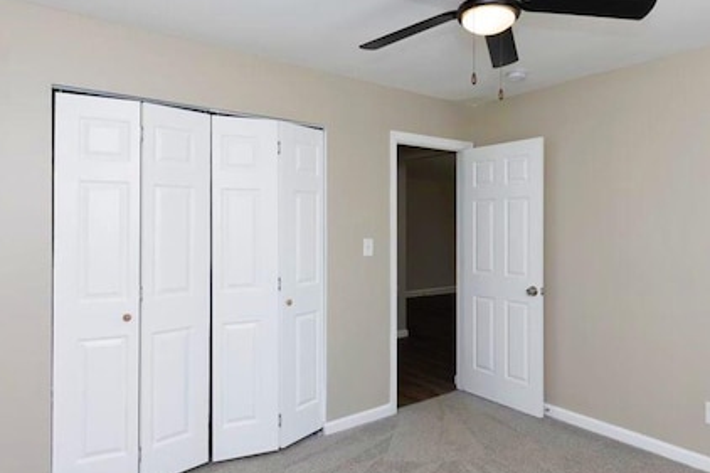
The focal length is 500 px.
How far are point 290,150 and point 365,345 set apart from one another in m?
1.51

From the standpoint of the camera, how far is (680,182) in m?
2.87

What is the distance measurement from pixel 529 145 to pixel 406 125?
0.95m

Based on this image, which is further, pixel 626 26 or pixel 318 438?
pixel 318 438

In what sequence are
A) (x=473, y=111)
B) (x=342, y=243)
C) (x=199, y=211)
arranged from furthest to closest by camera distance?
(x=473, y=111), (x=342, y=243), (x=199, y=211)

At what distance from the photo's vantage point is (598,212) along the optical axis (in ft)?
10.9

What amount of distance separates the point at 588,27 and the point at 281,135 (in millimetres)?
1894

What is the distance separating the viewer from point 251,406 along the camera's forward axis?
3.18 metres

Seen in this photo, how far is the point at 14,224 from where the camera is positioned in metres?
2.54

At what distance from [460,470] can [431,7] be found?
2.52m

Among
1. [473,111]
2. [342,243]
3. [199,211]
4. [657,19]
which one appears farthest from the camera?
[473,111]

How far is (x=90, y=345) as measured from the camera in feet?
8.93

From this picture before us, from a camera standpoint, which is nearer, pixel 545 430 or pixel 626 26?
pixel 626 26

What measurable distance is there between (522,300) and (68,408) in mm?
2904

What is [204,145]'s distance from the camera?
303 centimetres

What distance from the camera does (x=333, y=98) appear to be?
3.50 m

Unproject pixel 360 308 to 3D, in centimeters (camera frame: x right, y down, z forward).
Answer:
(6, 53, 368)

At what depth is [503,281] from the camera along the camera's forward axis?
3838 mm

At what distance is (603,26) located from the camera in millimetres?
2519

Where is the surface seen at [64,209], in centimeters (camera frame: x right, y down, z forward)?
(-143, -14, 265)

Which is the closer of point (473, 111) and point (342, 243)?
point (342, 243)

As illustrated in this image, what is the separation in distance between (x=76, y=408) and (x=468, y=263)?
2835 mm

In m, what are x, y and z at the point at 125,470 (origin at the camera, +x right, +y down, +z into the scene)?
(-1.19, 1.23, 2.80)
